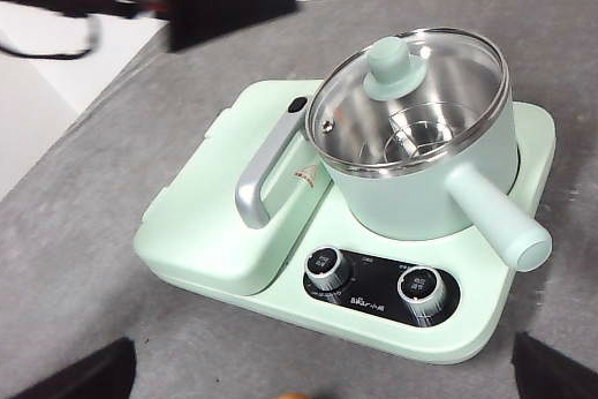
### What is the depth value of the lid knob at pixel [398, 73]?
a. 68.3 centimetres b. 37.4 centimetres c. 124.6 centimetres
b.

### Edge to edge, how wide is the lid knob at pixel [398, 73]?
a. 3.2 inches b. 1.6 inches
b.

